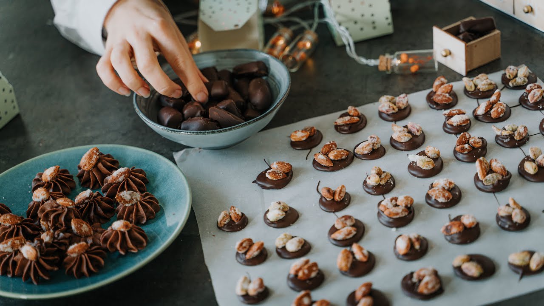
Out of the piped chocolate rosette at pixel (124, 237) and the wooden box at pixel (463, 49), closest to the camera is the piped chocolate rosette.
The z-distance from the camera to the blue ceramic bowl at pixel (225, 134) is 69.8 centimeters.
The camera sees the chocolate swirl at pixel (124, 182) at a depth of 69.6 centimeters.
